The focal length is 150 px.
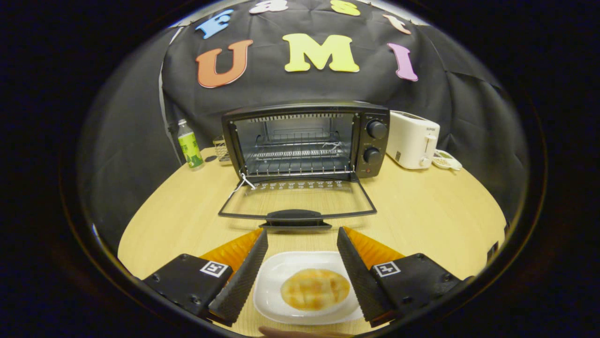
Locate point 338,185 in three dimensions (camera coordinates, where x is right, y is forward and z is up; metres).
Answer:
(0.081, 0.348, -0.026)

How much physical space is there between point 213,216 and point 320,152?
31.6cm

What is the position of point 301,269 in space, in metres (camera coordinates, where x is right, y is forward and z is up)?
(-0.003, 0.168, -0.144)

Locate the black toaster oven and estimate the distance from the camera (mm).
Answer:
(307, 140), 478 mm

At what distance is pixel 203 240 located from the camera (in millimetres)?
209

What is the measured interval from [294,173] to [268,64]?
1.940 feet

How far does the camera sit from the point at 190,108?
1.777 feet

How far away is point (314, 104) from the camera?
9.54 inches

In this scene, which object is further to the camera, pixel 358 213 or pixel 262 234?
pixel 358 213

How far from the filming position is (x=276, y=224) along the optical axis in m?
0.222

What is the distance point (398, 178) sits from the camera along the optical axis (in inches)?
13.59

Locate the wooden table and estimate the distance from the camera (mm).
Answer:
(422,211), 235 mm

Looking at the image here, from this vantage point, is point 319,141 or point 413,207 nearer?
point 413,207

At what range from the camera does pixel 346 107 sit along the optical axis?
0.779 ft

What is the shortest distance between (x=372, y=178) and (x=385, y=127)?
16.0cm

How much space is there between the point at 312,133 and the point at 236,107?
0.389 m

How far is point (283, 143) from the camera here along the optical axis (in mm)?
465

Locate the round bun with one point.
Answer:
(315, 288)

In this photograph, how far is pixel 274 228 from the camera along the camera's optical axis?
219 mm

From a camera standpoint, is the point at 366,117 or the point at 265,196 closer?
the point at 366,117
